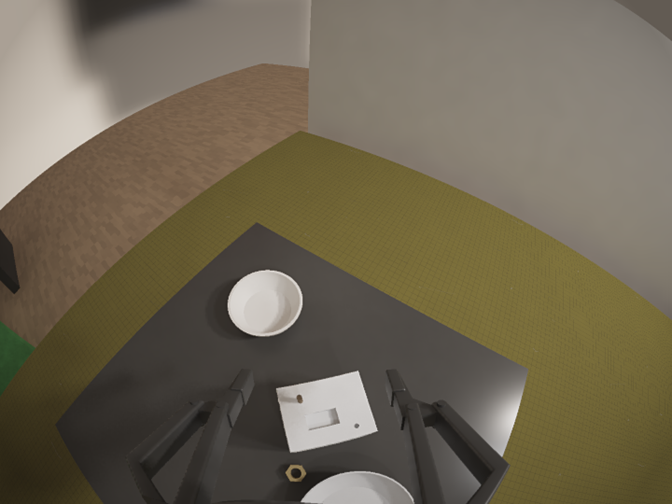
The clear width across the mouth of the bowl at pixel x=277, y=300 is 8 cm.
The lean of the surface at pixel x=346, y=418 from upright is 90 deg.
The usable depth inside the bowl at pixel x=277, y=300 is 2 cm.
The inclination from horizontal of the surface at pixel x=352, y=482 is 35 deg.
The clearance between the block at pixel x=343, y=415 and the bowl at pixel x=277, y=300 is 6 cm.
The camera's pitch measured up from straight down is 41 deg.
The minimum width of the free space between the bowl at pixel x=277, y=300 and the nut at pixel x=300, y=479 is 13 cm.
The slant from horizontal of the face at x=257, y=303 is 0 deg.
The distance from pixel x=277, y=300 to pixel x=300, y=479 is 20 cm.
